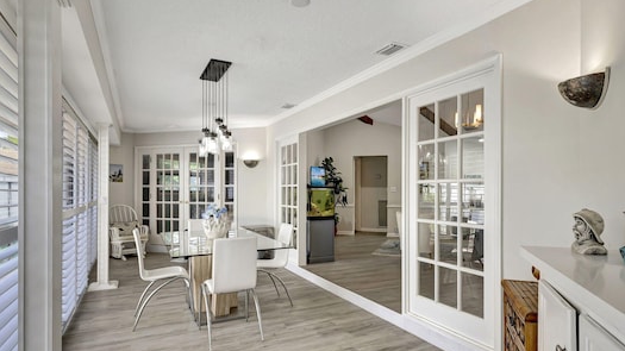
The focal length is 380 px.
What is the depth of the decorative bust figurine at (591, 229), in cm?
147.1
